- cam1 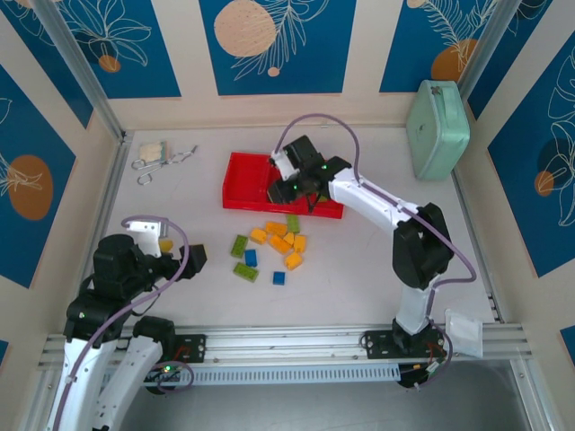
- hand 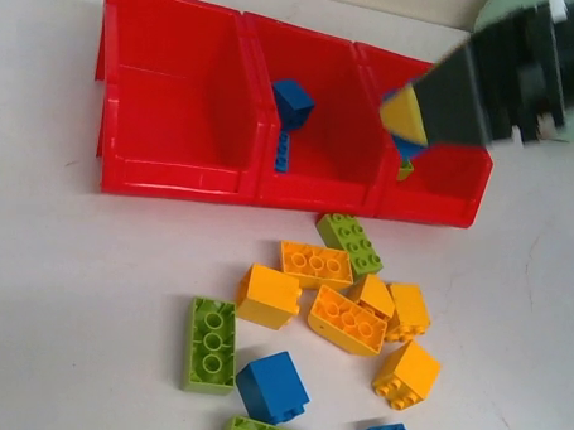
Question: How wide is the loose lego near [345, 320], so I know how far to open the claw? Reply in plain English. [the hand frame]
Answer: The loose lego near [345, 320] has a width of 1.4 inches.

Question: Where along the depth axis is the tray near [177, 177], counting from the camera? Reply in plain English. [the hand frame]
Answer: Along the camera's viewing axis, the tray near [177, 177] is 14.7 inches out.

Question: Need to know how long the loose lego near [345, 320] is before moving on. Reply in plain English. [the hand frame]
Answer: Measured end to end, the loose lego near [345, 320] is approximately 2.5 inches.

